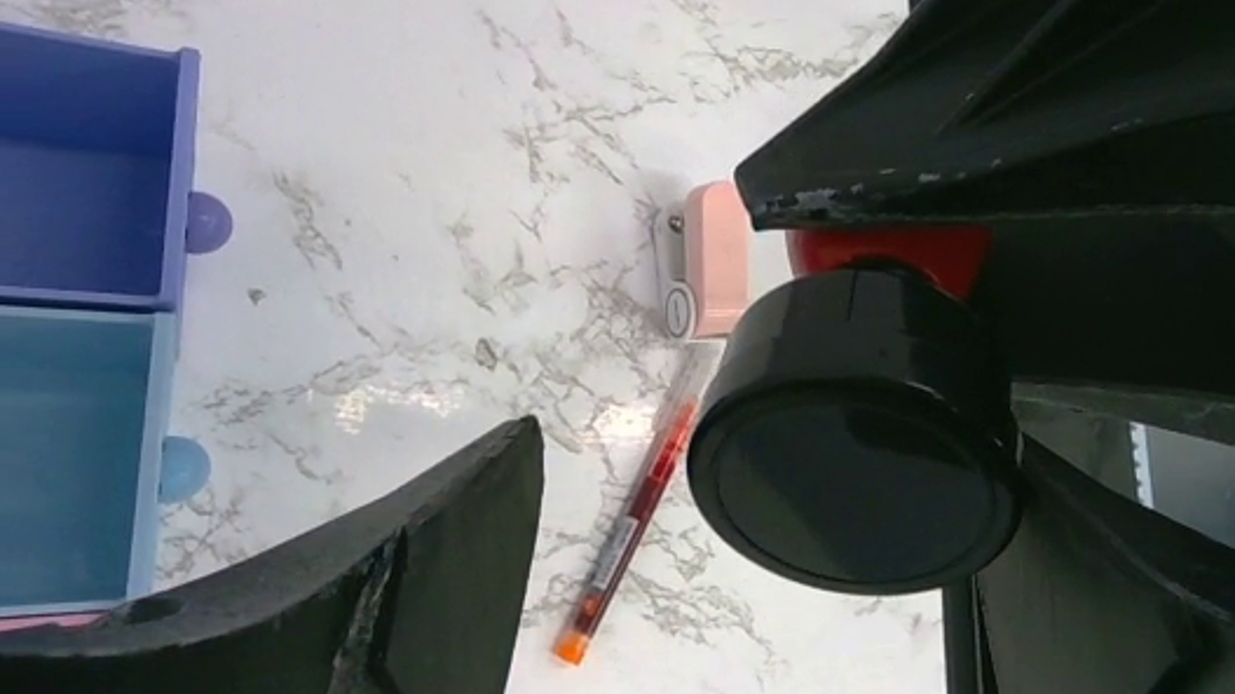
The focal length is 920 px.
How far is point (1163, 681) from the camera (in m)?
0.076
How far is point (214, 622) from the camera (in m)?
0.070
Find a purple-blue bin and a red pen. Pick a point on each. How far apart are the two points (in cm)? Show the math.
Purple-blue bin: at (101, 214), depth ≈ 29.8 cm
Red pen: at (617, 552), depth ≈ 35.9 cm
Offset in the image plane ≈ 20.3 cm
Depth offset = 35.9 − 29.8 = 6.1 cm
Straight-line distance = √(offset in the image plane² + depth offset²) = √(20.3² + 6.1²) = 21.2 cm
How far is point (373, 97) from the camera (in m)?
0.355
